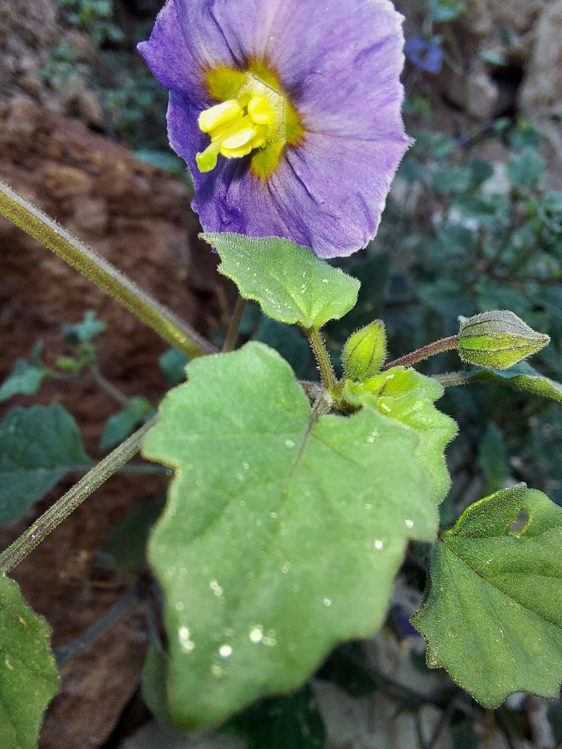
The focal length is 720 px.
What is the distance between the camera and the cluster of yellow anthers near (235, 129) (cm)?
10.3 cm.
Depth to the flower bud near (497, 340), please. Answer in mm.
99 mm.
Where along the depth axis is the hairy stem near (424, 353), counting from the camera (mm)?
101 mm.
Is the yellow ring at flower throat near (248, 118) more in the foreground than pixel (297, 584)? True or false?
False.
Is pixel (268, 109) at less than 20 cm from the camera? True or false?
True.
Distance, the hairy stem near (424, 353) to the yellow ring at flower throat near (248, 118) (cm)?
4.3 cm.
